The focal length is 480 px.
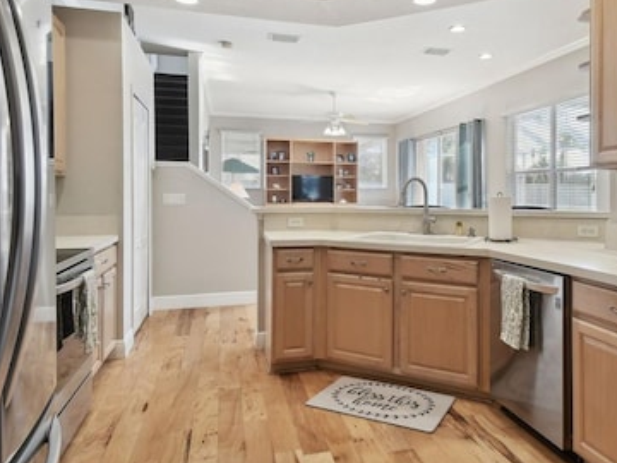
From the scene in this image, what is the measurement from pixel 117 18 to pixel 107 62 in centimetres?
32

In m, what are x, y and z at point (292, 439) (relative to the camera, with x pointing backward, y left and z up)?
(-2.51, 0.06, -1.01)

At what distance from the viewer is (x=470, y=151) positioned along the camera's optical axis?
6.84 m

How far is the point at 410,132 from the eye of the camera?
30.6ft

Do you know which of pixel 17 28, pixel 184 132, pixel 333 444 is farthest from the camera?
pixel 184 132

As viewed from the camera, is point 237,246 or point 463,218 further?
point 237,246

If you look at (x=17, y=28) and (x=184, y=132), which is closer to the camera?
(x=17, y=28)

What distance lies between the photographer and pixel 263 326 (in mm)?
3892

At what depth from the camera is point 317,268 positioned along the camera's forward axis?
3240 millimetres

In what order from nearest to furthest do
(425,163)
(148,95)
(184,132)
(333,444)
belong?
(333,444) < (148,95) < (184,132) < (425,163)

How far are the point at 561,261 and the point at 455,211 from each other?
1280 millimetres

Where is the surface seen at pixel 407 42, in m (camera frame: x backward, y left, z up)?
(-4.68, -1.02, 1.93)

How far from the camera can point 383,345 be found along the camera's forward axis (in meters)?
3.05

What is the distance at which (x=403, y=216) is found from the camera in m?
3.60

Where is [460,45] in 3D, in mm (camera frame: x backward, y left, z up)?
(-4746, -1599, 1950)

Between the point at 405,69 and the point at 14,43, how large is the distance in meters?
5.51

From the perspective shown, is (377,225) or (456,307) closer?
(456,307)

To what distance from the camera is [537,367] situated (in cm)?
226

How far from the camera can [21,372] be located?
3.27 ft

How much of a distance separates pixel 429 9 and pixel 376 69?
2.80 metres

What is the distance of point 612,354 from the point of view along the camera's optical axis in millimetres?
1797

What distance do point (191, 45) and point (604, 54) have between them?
4.20 metres

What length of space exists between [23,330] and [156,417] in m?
2.11
